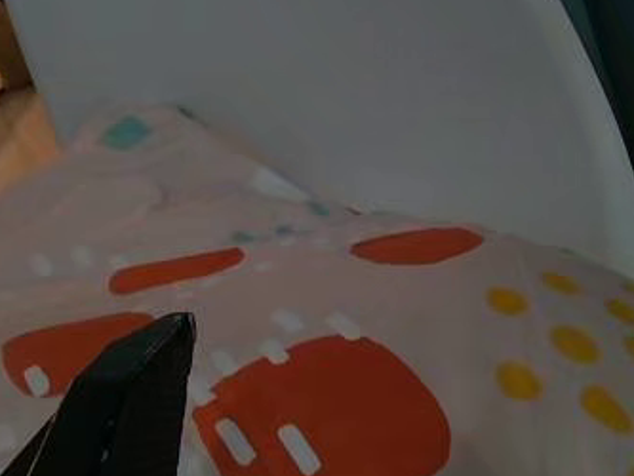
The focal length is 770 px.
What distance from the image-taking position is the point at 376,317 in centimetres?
25.5

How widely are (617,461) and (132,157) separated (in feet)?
1.29

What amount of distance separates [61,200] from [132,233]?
0.07 m

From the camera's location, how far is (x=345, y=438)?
21.1 centimetres

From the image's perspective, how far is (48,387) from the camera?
0.26 meters

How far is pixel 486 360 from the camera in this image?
23.2 centimetres

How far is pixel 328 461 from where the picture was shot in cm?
20.5

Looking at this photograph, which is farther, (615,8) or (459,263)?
(615,8)

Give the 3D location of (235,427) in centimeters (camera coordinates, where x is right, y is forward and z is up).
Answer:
(-2.3, 22.0, -5.3)

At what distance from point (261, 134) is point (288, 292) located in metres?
0.27

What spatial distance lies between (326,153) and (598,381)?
320 mm

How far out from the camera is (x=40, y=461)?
0.08 meters

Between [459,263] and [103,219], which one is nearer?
[459,263]

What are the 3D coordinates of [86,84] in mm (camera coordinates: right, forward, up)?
(-167, 572, 112)

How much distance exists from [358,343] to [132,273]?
0.15 metres

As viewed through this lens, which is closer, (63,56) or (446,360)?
(446,360)

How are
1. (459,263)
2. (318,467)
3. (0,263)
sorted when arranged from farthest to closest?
(0,263)
(459,263)
(318,467)

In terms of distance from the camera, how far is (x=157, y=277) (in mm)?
344

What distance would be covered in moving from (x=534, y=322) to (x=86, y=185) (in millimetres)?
301

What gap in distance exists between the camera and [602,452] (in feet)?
0.68

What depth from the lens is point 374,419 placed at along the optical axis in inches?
8.46

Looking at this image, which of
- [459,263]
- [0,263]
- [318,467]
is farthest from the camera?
[0,263]

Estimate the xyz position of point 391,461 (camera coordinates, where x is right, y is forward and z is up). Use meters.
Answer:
(0.020, 0.203, -0.059)
